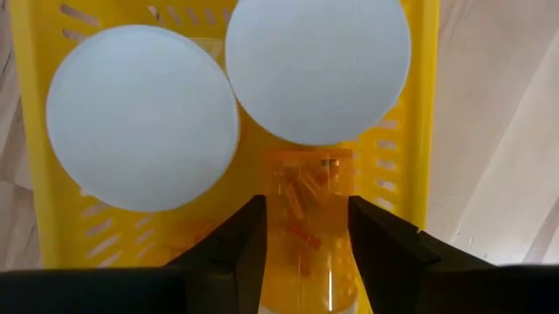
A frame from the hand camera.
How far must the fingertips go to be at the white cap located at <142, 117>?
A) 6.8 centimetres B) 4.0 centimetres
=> A
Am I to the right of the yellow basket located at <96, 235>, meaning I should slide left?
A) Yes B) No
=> A
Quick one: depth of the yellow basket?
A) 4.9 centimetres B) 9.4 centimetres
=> B
